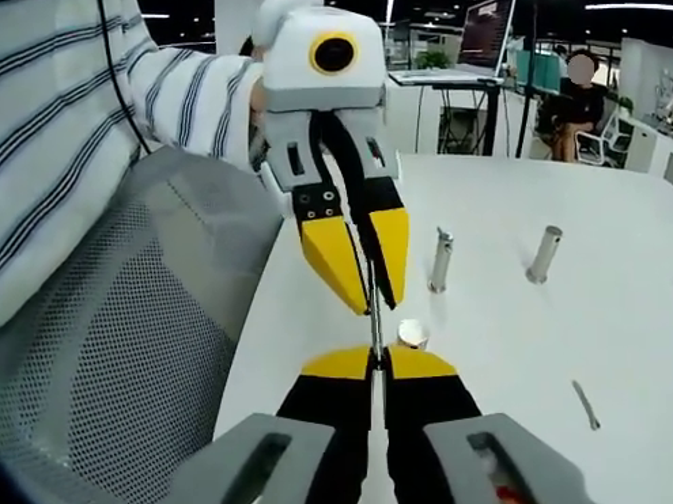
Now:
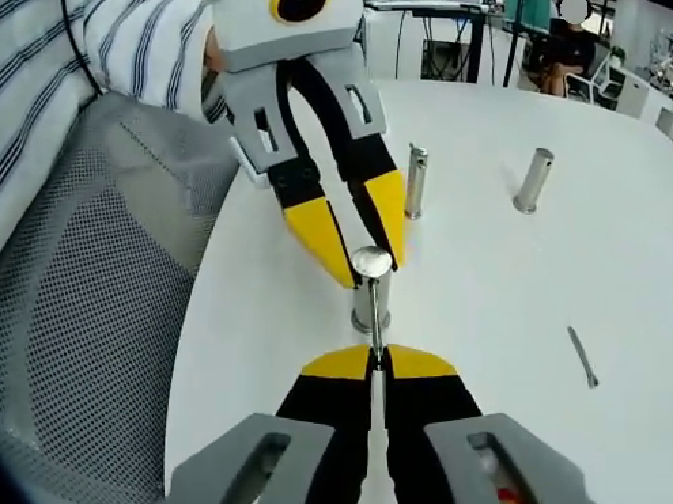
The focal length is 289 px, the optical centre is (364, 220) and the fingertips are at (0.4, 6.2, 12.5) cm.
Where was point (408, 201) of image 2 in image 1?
[434, 276]
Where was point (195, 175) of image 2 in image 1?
[238, 238]
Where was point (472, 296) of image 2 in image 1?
[489, 359]
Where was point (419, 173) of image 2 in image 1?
[445, 255]
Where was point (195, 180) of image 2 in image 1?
[238, 242]
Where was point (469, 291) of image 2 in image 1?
[486, 354]
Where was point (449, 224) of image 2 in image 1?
[469, 296]
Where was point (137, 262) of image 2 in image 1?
[182, 316]
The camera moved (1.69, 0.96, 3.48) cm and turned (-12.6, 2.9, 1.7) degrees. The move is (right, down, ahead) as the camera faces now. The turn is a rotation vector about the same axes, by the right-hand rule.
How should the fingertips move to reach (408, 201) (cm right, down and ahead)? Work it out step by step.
Same point in image 1: (434, 276)
Lens distortion: too large to triangulate
Estimated depth ≈ 24.3 cm
Right of the camera = (x − centre x) × depth ÷ focal length = (408 − 364) × 24.3 ÷ 289 = 3.7 cm
Down from the camera = (y − centre y) × depth ÷ focal length = (201 − 220) × 24.3 ÷ 289 = -1.6 cm
From the fingertips = (right, down, depth) − fingertips = (3.7, -1.6, 24.3) − (0.4, 6.2, 12.5) = (3.3, -7.8, 11.8) cm
Would closing now pinch that exact spot? no
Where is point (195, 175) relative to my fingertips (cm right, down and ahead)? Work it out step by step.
Same point in image 1: (238, 238)
Lens distortion: too large to triangulate
Estimated depth ≈ 27.8 cm
Right of the camera ≈ -18.8 cm
Down from the camera ≈ -4.9 cm
From the fingertips = (right, down, depth) − fingertips = (-18.8, -4.9, 27.8) − (0.4, 6.2, 12.5) = (-19.2, -11.1, 15.3) cm
Would closing now pinch that exact spot? no
